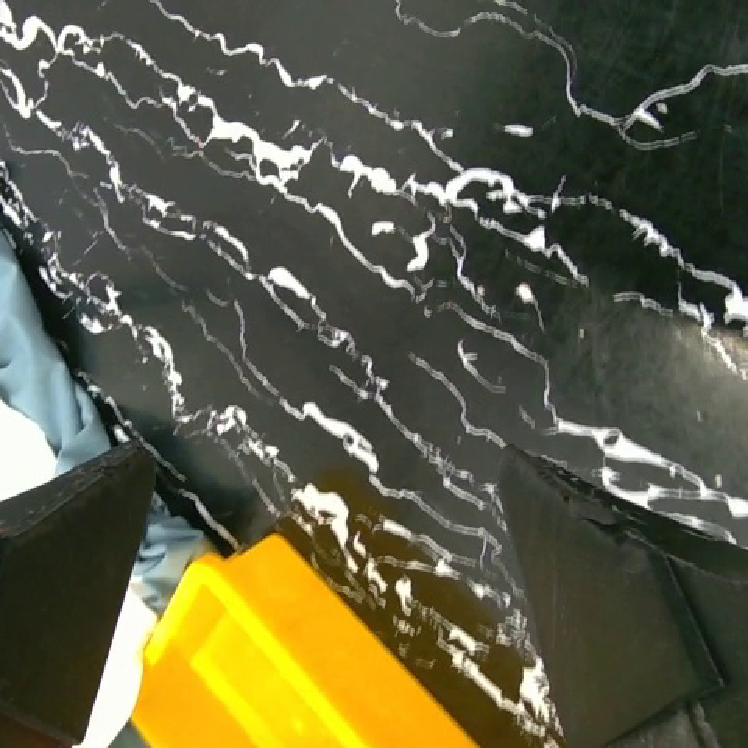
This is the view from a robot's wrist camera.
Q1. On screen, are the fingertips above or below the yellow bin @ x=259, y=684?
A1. above

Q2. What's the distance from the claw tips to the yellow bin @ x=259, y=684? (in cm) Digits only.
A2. 37.6

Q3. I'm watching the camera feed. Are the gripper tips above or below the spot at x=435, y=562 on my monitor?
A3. above

